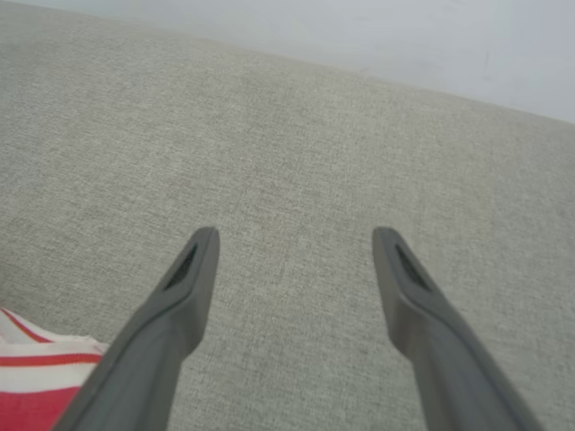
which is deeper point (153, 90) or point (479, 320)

point (153, 90)

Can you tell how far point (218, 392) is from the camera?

15.7 cm

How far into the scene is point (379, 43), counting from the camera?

50.5 cm

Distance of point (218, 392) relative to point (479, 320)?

13.1 cm

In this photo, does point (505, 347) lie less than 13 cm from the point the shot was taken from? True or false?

false

